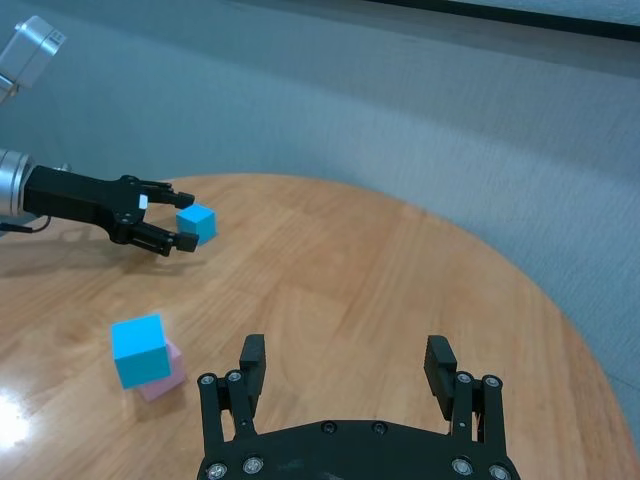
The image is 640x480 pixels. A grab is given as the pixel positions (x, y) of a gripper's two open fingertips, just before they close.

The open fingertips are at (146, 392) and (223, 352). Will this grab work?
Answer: No

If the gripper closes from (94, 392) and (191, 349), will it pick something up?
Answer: Yes

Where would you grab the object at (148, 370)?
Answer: [[102, 378], [185, 354]]

